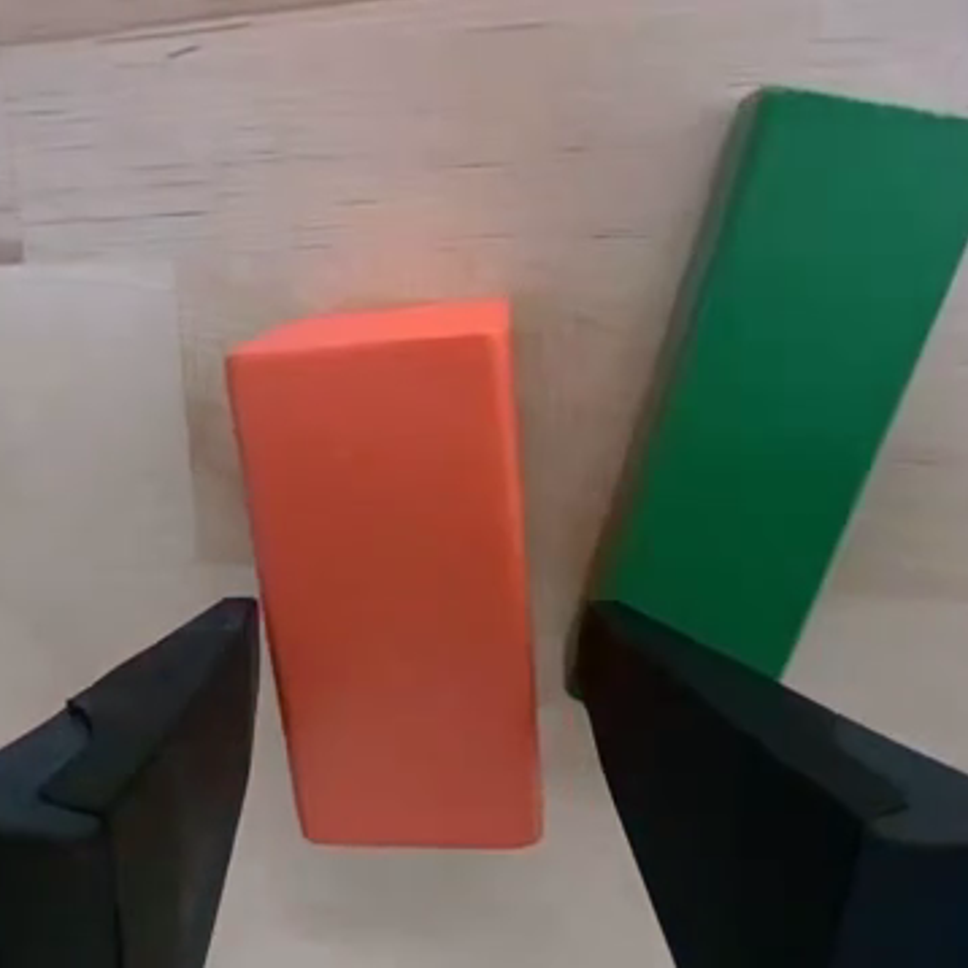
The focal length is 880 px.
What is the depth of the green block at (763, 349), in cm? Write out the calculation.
Actual span ≈ 2.5 cm
Endpoints: (684, 315), (895, 406)
Span in pixels = √((895 - 684)² + (406 - 315)²) = 230 px
Depth = focal length · actual span / span in pixels = 880 · 2.5 / 230 = 9.6 cm
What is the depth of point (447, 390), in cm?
8.3
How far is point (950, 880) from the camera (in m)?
0.05
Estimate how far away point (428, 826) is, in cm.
9.6
